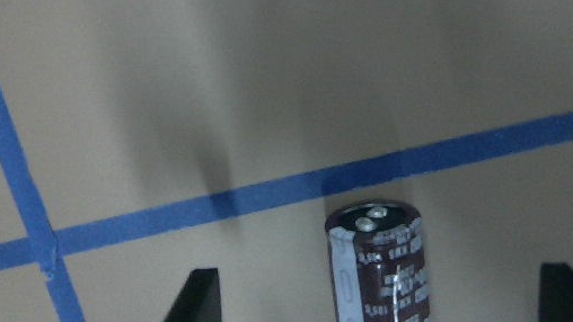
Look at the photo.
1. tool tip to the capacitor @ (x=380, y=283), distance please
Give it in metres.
0.009m
